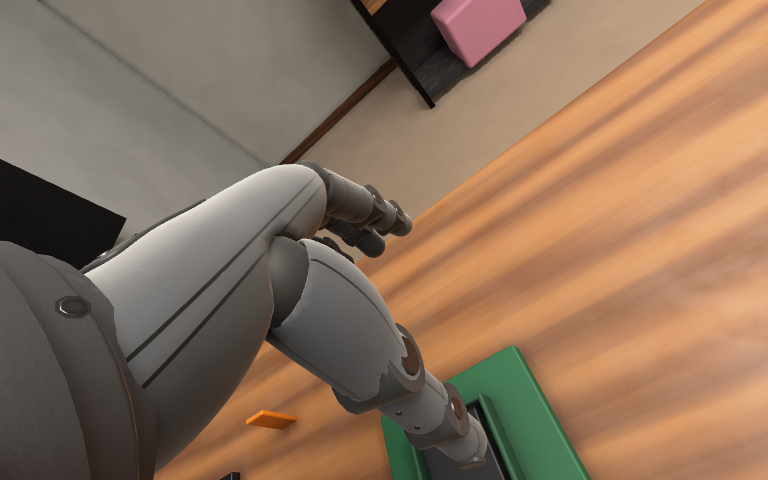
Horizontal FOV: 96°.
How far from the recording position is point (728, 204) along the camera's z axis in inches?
8.84

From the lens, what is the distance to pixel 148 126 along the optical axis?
2080 millimetres

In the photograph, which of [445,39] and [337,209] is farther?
[445,39]

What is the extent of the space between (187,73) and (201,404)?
290.6cm

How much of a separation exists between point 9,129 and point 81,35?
3.597 ft

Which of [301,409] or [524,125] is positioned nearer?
[301,409]

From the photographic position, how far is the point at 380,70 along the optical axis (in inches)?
103.23

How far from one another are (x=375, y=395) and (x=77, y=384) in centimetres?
7.3

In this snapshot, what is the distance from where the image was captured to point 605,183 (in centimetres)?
28.2

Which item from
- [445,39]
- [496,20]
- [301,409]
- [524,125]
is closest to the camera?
[301,409]

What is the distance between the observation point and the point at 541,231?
29.7 cm

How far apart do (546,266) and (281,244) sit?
249 mm

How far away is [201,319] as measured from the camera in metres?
0.061

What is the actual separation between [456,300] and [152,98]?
271.1 cm

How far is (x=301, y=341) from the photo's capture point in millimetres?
87

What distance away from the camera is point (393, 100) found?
240.7 cm

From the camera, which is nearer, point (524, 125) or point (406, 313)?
point (406, 313)

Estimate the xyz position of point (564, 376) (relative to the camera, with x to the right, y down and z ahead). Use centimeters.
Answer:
(12.3, 9.3, 23.5)

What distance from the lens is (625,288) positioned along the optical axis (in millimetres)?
238

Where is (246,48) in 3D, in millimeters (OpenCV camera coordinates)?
(-935, -1302, 2351)

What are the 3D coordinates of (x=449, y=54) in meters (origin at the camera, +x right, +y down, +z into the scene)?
(0.385, -1.091, 2.034)

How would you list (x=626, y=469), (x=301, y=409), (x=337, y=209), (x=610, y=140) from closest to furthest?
(x=337, y=209) → (x=626, y=469) → (x=610, y=140) → (x=301, y=409)

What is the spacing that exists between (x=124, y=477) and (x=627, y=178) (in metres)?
0.331
